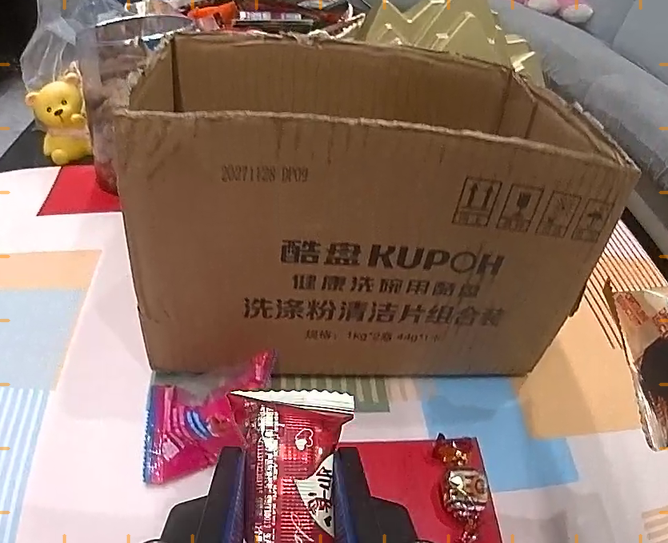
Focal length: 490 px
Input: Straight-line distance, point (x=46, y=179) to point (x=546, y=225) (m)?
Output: About 0.415 metres apart.
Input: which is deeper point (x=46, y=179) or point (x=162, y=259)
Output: Point (x=46, y=179), it's more distant.
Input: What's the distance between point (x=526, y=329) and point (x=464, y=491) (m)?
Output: Close to 0.096 metres.
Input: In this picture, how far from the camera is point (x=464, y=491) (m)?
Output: It's 0.213 metres away.
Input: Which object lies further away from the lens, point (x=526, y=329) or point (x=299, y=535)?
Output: I think point (x=526, y=329).
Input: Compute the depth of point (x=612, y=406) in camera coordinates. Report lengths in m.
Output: I'd say 0.286 metres.
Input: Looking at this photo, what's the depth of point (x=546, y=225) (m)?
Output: About 0.209 metres.
